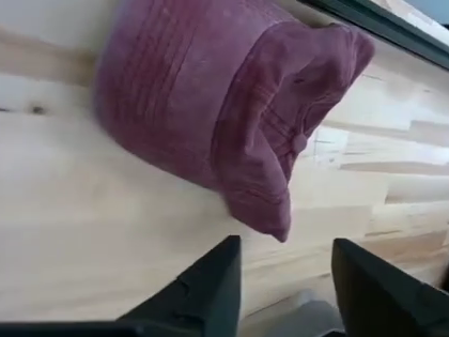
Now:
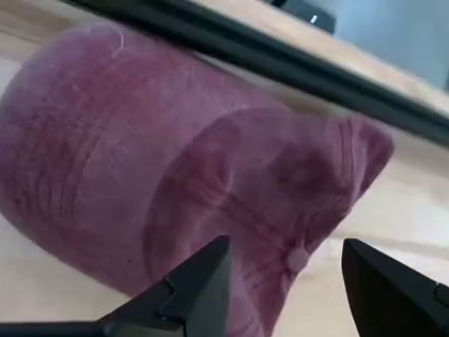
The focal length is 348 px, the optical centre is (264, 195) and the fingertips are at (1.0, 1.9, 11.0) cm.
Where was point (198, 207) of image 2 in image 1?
[261, 105]
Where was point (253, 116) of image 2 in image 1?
[286, 30]
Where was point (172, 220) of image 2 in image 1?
[241, 116]
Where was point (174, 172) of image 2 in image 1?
[240, 78]
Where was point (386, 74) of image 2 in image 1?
out of view
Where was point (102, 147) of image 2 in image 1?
[188, 60]
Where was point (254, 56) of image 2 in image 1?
out of view
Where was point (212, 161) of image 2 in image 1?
[269, 69]
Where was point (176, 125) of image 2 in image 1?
[237, 40]
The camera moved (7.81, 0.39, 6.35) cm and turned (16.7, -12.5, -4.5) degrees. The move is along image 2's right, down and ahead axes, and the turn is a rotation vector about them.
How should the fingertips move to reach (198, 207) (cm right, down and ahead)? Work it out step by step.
Same point in image 1: (261, 105)
Lens distortion: small
Corrected for the turn = (261, 105) rotated by (-16.7, 12.5, 4.5) degrees = (340, 211)
Disparity in x = 340 - 198 = 142 px
Pixels from centre = 340 - 264 = 76 px
Depth = (focal length · move right - pixels from centre · move ahead) / disparity = (348 · 7.81 - 76 · 6.35) / 142 = (2717.88 - 482.6) / 142 = 2235.28 / 142 = 15.7 cm
Right of the camera = (x - centre x) · depth / focal length = (198 - 264) · 15.7 / 348 = -3.0 cm
Down from the camera = (y - centre y) · depth / focal length = (207 - 195) · 15.7 / 348 = 0.5 cm
From the fingertips = (right, down, depth) - fingertips = (-3.0, 0.5, 15.7) - (1.0, 1.9, 11.0) = (-4.0, -1.4, 4.7) cm
Between the fingers? no
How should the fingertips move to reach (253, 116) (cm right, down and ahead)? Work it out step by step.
Same point in image 1: (286, 30)
Lens distortion: small
Corrected for the turn = (286, 30) rotated by (-16.7, 12.5, 4.5) degrees = (368, 143)
Disparity in x = 368 - 253 = 115 px
Pixels from centre = 368 - 264 = 104 px
Depth = (focal length · move right - pixels from centre · move ahead) / disparity = (348 · 7.81 - 104 · 6.35) / 115 = (2717.88 - 660.4) / 115 = 2057.48 / 115 = 17.9 cm
Right of the camera = (x - centre x) · depth / focal length = (253 - 264) · 17.9 / 348 = -0.6 cm
Down from the camera = (y - centre y) · depth / focal length = (116 - 195) · 17.9 / 348 = -4.1 cm
From the fingertips = (right, down, depth) - fingertips = (-0.6, -4.1, 17.9) - (1.0, 1.9, 11.0) = (-1.6, -6.0, 6.9) cm
Between the fingers? no
